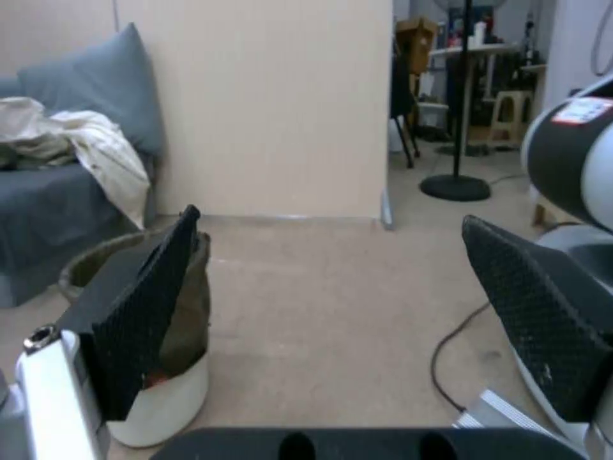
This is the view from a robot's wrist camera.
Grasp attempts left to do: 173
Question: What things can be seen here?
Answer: Gripper fingers, a bin-like container, a grey cushion, crumpled cloth, a pale partition, a black round-based stand, a cable, a stool and a table.

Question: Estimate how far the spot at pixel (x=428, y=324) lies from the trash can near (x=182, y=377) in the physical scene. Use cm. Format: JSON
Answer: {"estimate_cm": 61.0}

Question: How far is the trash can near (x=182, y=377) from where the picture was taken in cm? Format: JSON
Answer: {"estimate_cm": 58.0}

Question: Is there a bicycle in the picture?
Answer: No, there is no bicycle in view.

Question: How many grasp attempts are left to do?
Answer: 173 grasp attempts

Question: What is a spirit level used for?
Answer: A spirit level is used to check whether a surface is perfectly horizontal or vertical.

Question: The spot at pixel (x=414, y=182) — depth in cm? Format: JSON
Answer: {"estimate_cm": 206.6}

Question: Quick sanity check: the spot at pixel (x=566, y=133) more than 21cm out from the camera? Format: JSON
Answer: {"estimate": true}

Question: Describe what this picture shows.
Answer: Two dark gripper fingers frame an indoor room with a beige floor, a pale partition, a grey seat with a cushion and cloth on it, and a cluttered area in the background.

